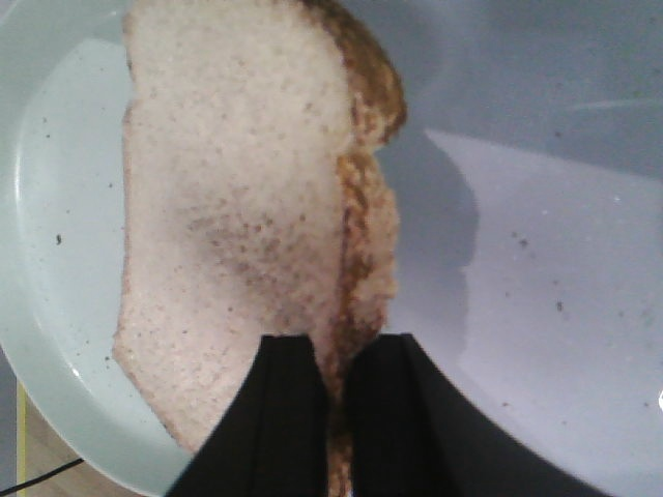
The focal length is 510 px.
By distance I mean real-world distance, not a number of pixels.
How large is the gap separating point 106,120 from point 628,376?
0.612 feet

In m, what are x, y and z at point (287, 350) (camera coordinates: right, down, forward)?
(-0.008, 0.023, 0.101)

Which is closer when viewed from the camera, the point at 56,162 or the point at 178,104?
the point at 178,104

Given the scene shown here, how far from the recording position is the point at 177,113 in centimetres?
13.7

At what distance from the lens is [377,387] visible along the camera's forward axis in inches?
3.65

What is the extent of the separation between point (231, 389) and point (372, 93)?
0.290 ft

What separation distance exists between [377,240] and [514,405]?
6.7cm

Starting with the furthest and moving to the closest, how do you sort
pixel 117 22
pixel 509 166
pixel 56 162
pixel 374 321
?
pixel 56 162
pixel 117 22
pixel 509 166
pixel 374 321

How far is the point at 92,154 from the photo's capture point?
0.658ft

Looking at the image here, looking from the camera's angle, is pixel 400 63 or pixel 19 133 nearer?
pixel 400 63

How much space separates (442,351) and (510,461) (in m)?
0.072

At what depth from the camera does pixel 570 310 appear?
12.6cm

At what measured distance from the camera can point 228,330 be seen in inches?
5.50

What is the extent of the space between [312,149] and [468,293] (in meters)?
0.061

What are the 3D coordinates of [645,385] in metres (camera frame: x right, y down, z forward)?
(0.074, 0.035, 0.120)

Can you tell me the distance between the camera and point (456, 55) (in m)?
0.129

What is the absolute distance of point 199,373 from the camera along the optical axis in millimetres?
150

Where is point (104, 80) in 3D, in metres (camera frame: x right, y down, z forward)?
(-0.082, -0.057, 0.189)

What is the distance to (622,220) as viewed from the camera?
0.117 meters

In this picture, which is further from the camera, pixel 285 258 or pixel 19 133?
pixel 19 133

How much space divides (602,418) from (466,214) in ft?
0.195

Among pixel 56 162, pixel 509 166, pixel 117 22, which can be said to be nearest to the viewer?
pixel 509 166

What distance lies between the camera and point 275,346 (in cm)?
10.2
